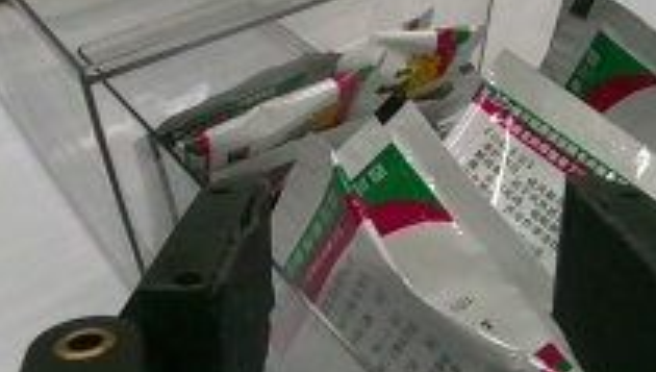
box (x, y) - column 157, row 95
